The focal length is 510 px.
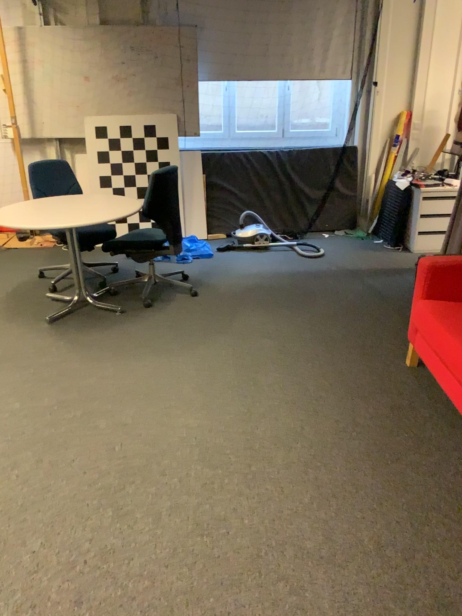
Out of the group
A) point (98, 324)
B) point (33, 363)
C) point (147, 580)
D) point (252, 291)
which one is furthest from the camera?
point (252, 291)

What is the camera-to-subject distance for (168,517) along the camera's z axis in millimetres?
1897

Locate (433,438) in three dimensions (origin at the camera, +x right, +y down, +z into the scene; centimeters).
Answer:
(92, 62, 231)

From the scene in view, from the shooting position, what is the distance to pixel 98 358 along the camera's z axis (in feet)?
9.98

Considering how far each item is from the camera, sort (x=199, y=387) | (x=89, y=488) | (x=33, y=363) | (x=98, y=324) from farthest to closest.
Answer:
1. (x=98, y=324)
2. (x=33, y=363)
3. (x=199, y=387)
4. (x=89, y=488)

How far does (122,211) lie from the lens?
3525mm

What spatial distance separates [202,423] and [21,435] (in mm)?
832

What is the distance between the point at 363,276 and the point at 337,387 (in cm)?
181

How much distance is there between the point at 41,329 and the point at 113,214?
0.92m

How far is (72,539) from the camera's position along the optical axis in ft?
5.94

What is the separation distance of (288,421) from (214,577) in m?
0.91

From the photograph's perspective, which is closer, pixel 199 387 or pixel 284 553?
pixel 284 553

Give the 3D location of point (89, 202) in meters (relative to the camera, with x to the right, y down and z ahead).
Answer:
(-1.03, -0.72, 3.75)

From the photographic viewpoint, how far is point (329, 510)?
1.92m

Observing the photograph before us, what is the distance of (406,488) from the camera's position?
2021 millimetres

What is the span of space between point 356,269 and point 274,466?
2679mm

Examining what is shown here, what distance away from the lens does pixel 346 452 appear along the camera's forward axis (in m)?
2.23

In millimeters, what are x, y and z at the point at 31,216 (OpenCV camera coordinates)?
(-1316, -561, 3391)

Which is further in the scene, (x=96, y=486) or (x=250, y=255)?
(x=250, y=255)

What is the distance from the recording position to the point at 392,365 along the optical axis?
292cm

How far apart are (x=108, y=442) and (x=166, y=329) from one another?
46.6 inches

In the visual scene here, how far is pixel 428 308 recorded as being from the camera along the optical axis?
2.57m

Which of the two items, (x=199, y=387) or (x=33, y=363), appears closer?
(x=199, y=387)
